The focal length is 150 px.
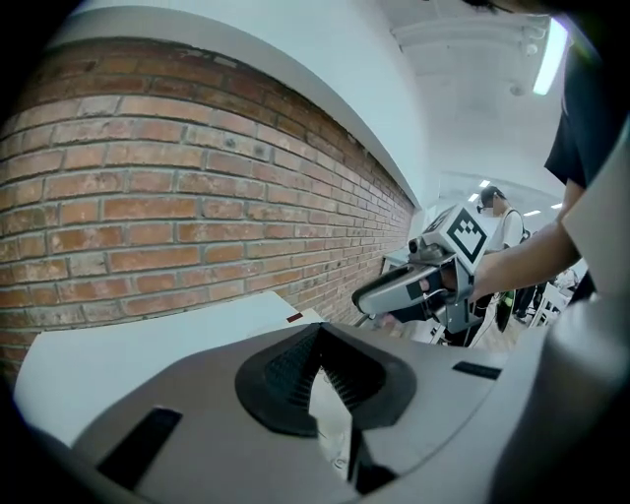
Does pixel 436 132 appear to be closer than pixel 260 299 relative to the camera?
No

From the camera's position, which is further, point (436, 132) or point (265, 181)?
point (436, 132)

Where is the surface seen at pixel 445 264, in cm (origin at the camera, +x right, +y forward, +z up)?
(15.3, 14.5, -1.7)

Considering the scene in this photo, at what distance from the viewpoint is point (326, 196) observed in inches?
24.31

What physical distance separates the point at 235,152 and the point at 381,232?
117.9 cm

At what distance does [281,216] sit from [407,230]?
7.073 ft

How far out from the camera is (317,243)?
651 mm

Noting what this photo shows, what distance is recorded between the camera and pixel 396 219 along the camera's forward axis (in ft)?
4.855

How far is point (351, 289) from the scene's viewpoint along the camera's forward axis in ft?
3.432

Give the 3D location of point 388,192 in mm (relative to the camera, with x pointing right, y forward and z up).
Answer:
(599, 1139, 489)

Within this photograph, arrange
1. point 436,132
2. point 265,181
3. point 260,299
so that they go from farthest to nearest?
point 436,132 → point 260,299 → point 265,181

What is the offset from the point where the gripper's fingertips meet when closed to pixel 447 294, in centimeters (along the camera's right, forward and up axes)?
(16.1, 4.3, -0.4)

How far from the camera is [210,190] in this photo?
31.0 cm

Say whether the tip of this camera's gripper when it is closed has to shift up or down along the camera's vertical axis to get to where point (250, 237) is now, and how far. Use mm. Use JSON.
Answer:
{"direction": "up", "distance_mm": 91}

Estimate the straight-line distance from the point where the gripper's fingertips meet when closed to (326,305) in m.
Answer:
0.783

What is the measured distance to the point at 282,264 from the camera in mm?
535

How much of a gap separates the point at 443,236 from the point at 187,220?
0.480 metres

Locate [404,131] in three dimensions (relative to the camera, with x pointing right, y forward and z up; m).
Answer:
(0.626, 0.812, 0.859)

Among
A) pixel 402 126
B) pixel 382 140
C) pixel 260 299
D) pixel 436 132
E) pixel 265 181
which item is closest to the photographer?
pixel 265 181

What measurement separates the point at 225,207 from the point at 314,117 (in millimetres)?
467

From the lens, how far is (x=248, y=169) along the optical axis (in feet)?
1.196

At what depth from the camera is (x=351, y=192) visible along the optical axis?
0.750m

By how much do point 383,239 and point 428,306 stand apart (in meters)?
1.208

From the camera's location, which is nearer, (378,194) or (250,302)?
(250,302)

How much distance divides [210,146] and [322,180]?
0.417 metres

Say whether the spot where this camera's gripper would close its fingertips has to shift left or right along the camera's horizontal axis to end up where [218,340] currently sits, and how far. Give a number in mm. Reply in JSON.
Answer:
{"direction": "left", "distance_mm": 250}

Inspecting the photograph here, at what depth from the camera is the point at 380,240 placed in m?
1.238
